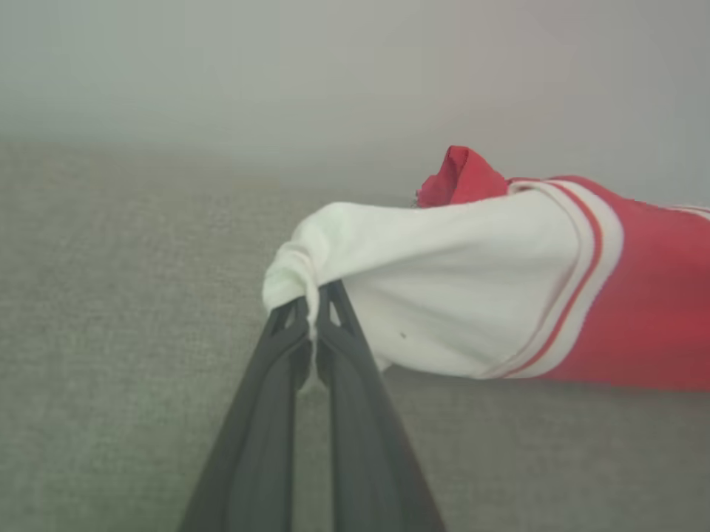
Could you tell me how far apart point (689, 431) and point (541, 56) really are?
Just about 12.5 in.
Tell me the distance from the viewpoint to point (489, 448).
Close to 6.6 in.
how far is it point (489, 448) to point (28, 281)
About 8.9 in apart.
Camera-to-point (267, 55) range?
I'd estimate 13.0 in.
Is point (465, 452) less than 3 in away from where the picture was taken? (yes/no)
no
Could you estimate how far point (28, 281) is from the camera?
Roughly 6.1 in from the viewpoint.
